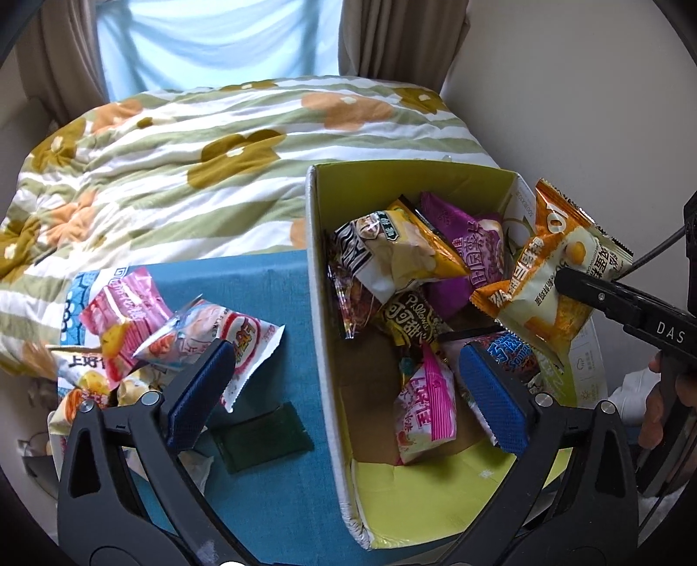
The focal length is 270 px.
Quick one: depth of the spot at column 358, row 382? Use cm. 26.1 centimeters
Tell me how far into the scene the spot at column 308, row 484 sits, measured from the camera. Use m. 0.207 meters
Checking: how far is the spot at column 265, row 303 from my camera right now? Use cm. 30.0 centimeters
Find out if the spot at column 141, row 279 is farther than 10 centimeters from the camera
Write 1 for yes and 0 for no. 1
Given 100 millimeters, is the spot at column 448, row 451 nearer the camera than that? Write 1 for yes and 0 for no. 0
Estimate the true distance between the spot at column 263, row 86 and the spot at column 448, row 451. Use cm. 120.5 centimeters
